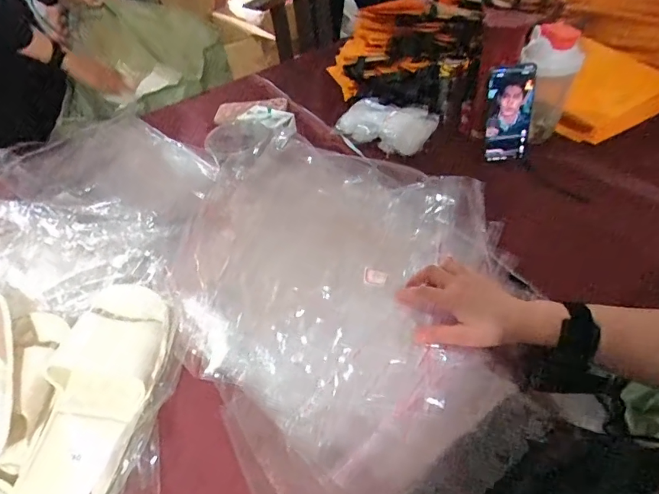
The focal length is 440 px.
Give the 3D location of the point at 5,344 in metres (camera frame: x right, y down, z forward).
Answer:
(-0.364, 0.109, 0.493)

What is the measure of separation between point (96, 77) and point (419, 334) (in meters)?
1.16

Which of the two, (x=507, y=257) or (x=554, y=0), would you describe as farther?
(x=554, y=0)

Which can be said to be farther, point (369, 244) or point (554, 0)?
point (554, 0)

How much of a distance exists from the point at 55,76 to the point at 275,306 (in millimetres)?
1020

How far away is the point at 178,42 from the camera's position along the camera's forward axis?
1427mm

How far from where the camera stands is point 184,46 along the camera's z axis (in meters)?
1.43

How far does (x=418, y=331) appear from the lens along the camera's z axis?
542 millimetres

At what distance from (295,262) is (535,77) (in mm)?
503

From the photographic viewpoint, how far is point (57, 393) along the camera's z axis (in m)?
0.51

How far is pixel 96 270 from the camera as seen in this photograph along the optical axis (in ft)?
2.00

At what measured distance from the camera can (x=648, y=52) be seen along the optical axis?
2.772 feet

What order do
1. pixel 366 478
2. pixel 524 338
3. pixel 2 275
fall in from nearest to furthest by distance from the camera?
pixel 366 478 < pixel 524 338 < pixel 2 275

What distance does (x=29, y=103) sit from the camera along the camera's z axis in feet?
3.88

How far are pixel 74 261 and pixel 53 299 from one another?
58mm

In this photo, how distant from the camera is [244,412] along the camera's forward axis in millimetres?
503

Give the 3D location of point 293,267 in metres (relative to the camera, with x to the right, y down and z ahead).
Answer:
(-0.052, 0.030, 0.631)

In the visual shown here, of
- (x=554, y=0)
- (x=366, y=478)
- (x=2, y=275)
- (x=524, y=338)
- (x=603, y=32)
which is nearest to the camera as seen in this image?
(x=366, y=478)

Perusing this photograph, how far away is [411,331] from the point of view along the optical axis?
21.46 inches

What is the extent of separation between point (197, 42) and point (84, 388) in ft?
4.05

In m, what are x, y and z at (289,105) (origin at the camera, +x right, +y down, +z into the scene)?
(-0.093, -0.333, 1.032)

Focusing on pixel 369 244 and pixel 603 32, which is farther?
pixel 603 32

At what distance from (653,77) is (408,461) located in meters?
0.86
